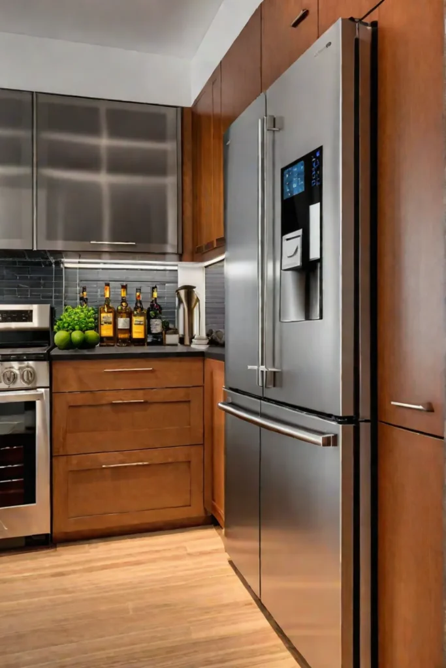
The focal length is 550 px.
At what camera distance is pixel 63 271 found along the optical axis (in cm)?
333

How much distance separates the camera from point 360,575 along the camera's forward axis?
1.41 metres

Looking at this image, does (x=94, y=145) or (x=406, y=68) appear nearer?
(x=406, y=68)

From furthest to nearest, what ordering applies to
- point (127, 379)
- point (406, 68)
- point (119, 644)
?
point (127, 379), point (119, 644), point (406, 68)

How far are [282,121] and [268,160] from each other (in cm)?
13

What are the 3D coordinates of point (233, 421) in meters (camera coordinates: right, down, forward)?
(0.04, 0.35, 2.18)

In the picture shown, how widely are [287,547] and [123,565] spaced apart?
3.40 feet

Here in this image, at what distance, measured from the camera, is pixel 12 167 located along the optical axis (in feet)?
9.58

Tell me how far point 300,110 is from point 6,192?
192 centimetres

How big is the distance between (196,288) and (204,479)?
1248 millimetres

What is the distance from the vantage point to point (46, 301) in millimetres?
3293

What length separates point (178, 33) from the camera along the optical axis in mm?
3043

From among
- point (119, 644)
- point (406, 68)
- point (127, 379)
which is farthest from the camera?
point (127, 379)

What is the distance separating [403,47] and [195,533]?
2.33 meters

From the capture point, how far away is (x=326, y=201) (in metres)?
1.47

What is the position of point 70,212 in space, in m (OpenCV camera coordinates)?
(-0.84, -0.67, 3.00)

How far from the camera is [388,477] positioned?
138 centimetres

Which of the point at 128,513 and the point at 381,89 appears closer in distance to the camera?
the point at 381,89

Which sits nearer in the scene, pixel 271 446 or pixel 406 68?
pixel 406 68

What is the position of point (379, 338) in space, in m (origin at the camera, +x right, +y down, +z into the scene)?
(0.40, 0.01, 1.40)

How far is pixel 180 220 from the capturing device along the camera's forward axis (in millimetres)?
3186

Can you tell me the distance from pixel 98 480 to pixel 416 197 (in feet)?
6.73

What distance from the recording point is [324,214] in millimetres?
1472
